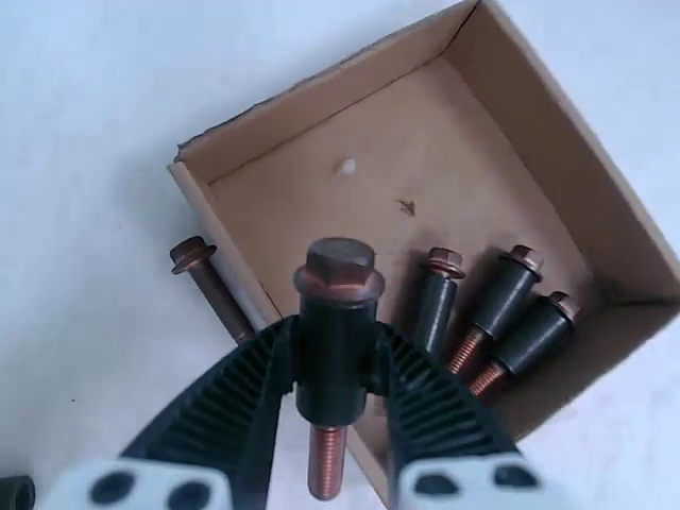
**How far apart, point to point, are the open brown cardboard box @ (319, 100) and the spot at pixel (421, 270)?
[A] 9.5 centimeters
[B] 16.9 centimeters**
A

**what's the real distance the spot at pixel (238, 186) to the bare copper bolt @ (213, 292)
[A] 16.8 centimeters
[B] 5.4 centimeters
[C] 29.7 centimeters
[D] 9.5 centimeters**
B

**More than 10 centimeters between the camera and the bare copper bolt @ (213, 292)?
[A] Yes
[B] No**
A

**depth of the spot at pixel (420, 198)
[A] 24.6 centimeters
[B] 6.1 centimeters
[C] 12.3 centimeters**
A

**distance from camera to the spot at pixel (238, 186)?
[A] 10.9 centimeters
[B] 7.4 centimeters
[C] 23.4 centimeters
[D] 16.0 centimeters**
C

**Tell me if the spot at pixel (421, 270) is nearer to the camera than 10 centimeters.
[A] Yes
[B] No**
B

